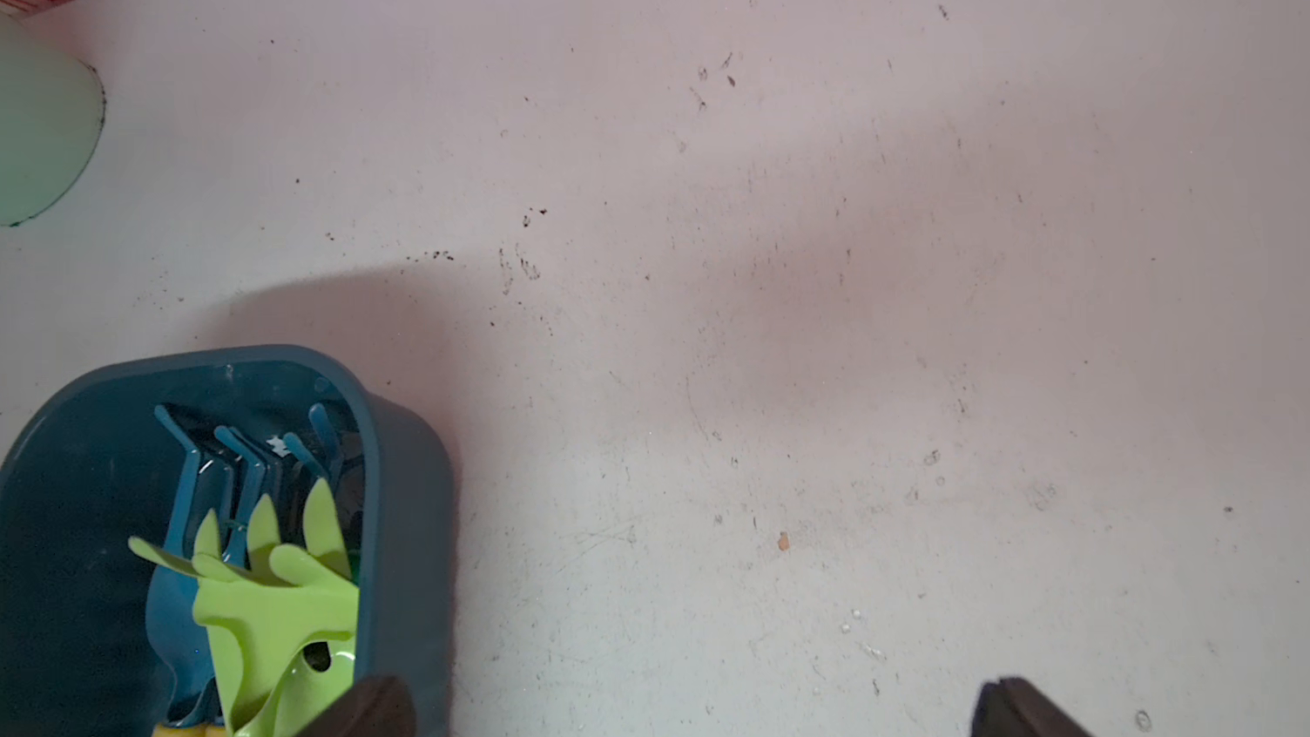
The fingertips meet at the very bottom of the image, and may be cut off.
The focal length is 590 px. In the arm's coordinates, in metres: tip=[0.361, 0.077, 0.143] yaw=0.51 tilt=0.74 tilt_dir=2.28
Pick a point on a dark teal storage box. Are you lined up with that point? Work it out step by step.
Dark teal storage box: pixel (55, 701)
Going straight down, the gripper lands at: (769, 620)
Error right in the image ≈ -0.283 m
Error up in the image ≈ -0.034 m
Image right, in the arm's axes = (cos(yaw), sin(yaw)) = (cos(0.51), sin(0.51)) = (0.873, 0.488)
Image up, in the arm's axes = (-sin(yaw), cos(yaw)) = (-0.488, 0.873)
Move = error right · image right + error up · image up = -0.283 · (0.873, 0.488) + (-0.034) · (-0.488, 0.873) = (-0.230, -0.168) m
Target = tip + move = (0.361, 0.077) + (-0.230, -0.168) = (0.131, -0.091) m
Distance to move = √((-0.230)² + (-0.168)²) = 0.285 m
Lined up (within 0.02 m)? 0.285 ≥ 0.02, so no
